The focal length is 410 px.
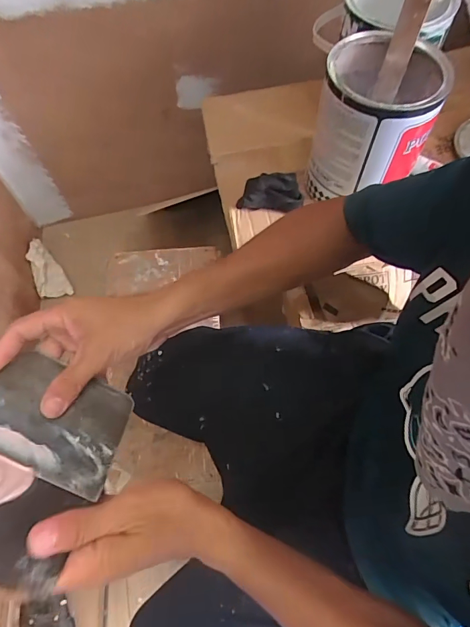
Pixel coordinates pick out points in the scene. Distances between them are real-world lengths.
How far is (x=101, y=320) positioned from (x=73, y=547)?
6.69 inches

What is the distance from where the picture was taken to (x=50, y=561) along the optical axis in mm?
252

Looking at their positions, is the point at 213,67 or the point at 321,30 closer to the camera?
the point at 321,30

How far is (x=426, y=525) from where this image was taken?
15.67 inches

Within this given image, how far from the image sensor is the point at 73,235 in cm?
123.1

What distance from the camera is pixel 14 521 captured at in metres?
0.26

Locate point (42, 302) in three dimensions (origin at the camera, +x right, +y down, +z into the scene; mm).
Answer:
(-504, -29, 1084)

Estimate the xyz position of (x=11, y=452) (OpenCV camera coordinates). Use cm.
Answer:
(-16.7, 10.4, 30.9)

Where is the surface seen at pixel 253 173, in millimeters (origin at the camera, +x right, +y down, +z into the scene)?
(35, -270, 797)

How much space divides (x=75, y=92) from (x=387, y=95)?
0.68 m

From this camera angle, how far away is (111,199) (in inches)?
48.20

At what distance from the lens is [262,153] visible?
79.2 centimetres

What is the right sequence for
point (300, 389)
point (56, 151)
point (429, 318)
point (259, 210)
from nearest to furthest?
point (429, 318)
point (300, 389)
point (259, 210)
point (56, 151)

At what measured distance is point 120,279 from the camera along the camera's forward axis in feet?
2.77

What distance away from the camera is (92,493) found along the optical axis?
12.13 inches

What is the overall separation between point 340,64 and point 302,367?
0.43 metres

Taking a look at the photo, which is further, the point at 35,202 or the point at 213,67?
the point at 35,202

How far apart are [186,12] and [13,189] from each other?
0.62m

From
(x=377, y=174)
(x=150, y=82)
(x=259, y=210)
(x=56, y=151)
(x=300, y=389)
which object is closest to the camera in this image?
(x=300, y=389)

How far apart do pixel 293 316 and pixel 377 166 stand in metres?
0.34

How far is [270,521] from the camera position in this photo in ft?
1.73

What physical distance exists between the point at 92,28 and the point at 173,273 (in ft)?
1.58

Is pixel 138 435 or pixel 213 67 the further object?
pixel 213 67
